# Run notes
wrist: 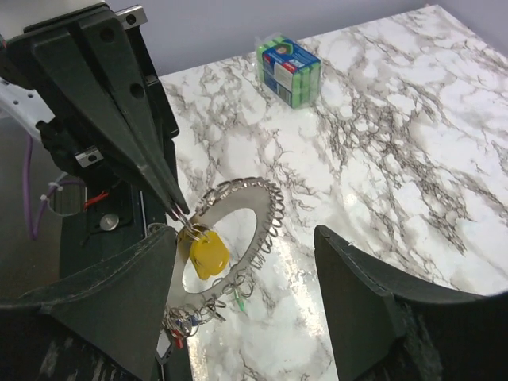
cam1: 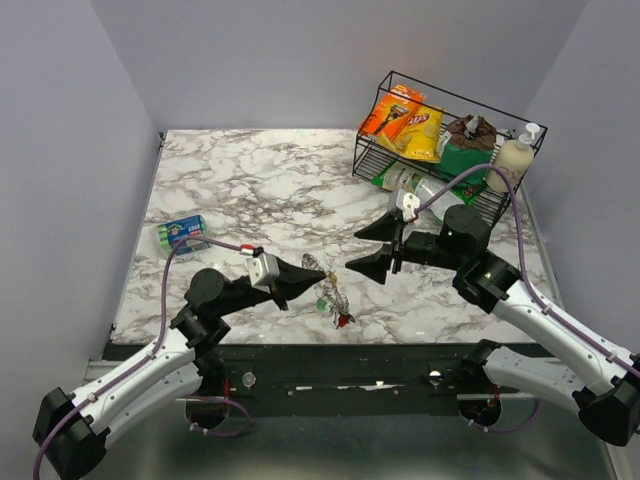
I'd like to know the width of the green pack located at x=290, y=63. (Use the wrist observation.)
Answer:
roughly 94 mm
